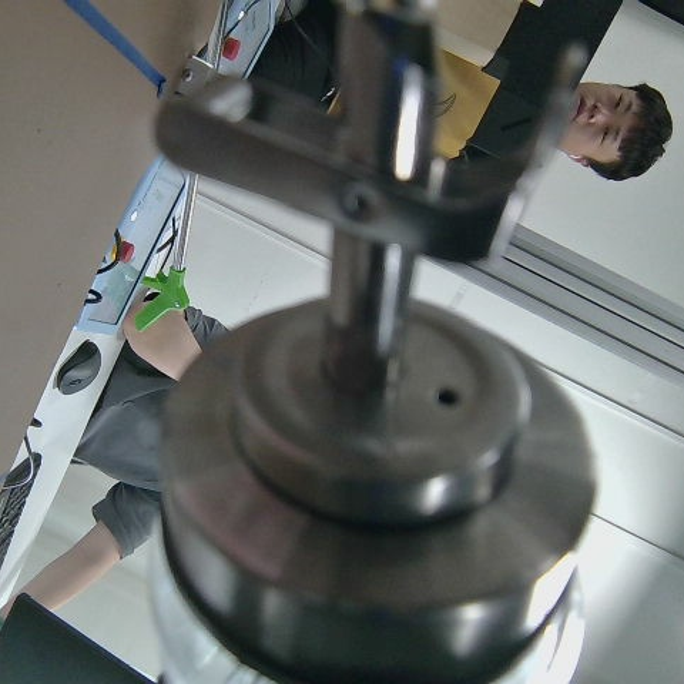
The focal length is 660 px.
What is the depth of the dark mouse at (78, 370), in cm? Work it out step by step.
Actual size ≈ 8.9 cm
Edges: (59, 390), (98, 350)
Size in pixels = √((98 - 59)² + (390 - 350)²) = 56 px
Distance from the camera = focal length × actual size / size in pixels = 660 × 8.9 / 56 = 104.9 cm
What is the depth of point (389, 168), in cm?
10.7
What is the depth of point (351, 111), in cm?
10.8
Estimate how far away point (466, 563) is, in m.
0.111
